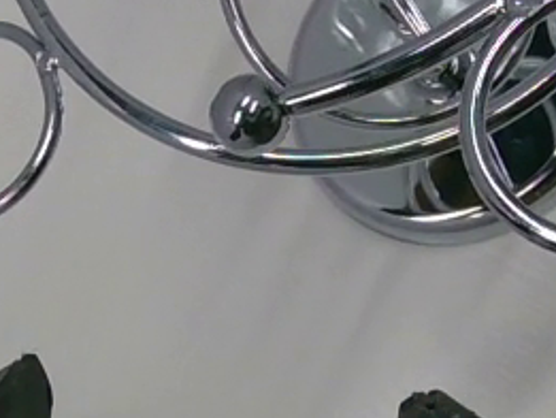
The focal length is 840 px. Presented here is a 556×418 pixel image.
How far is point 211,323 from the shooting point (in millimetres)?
417

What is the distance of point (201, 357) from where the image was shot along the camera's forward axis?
1.366 ft

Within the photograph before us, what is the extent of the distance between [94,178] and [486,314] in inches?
8.63

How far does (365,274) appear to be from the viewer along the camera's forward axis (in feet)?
1.289

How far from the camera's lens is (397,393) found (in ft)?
1.244

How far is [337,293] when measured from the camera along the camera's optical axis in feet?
1.301

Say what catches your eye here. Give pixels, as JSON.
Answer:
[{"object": "wine glass rack", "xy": [382, 199]}]

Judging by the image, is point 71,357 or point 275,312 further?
point 71,357

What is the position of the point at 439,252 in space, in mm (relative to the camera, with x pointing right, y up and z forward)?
(73, -20, 382)

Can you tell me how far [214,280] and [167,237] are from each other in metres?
0.035

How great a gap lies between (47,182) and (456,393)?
249 millimetres

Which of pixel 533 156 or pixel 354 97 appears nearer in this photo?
pixel 354 97

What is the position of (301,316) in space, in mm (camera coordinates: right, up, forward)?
(11, -52, 401)

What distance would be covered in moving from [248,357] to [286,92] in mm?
283

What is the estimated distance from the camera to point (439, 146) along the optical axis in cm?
17.1

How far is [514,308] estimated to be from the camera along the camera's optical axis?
36.7cm

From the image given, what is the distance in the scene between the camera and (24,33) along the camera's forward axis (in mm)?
190
